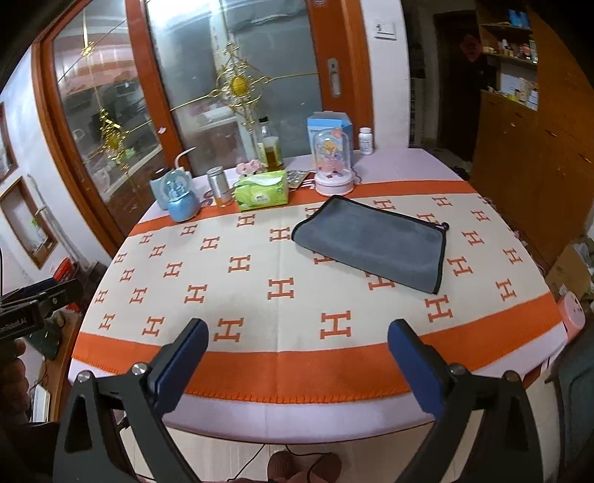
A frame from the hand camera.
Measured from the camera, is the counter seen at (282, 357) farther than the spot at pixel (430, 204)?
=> no
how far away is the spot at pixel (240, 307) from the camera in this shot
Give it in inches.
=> 15.0 inches
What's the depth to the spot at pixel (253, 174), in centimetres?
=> 66.4 centimetres
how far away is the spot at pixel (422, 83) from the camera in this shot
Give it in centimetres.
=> 206.5 centimetres
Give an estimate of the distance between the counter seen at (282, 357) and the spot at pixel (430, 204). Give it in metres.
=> 0.503 metres
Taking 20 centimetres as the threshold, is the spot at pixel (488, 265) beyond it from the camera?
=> yes
